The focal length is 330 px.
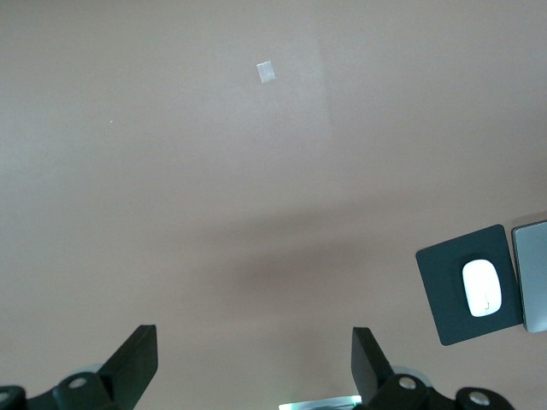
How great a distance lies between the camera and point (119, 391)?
11.6 centimetres

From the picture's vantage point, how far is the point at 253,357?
0.657m

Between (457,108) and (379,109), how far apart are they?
128 millimetres

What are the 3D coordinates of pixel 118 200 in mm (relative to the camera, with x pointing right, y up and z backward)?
(-286, 15, -597)

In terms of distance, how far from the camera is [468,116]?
1.793 feet

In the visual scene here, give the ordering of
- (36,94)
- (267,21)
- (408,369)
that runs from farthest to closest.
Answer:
(408,369)
(36,94)
(267,21)

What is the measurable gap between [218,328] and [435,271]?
1.390 ft

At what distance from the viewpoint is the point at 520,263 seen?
0.587 meters

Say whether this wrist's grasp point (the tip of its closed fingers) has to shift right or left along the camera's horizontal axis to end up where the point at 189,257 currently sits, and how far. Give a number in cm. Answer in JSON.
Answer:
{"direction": "left", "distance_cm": 15.1}

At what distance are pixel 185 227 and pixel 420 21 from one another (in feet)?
1.707

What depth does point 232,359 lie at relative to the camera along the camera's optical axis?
0.659 m

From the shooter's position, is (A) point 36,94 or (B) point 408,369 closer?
(A) point 36,94

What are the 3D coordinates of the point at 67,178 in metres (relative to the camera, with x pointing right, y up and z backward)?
(-0.377, 0.054, -0.592)

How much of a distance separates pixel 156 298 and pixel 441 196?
0.557 meters

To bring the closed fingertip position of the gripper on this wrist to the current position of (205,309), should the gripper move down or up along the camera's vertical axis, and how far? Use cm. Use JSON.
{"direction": "down", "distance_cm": 13.2}

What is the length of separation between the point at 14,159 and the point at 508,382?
3.363 ft

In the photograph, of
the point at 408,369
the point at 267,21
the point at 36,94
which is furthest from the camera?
the point at 408,369

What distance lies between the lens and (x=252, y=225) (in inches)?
23.55

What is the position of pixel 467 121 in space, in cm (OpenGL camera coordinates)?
(31.9, 14.5, -54.8)

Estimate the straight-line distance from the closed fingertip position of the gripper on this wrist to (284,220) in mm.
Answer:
433

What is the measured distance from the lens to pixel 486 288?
1.931 ft

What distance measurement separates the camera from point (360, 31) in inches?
20.65

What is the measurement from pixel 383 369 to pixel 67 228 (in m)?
0.656

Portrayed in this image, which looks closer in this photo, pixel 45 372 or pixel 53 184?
pixel 53 184

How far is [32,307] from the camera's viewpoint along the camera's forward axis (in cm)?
64.8

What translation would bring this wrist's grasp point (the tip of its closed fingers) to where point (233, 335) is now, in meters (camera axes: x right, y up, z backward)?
(-0.073, -0.186, -0.483)

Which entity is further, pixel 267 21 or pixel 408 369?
pixel 408 369
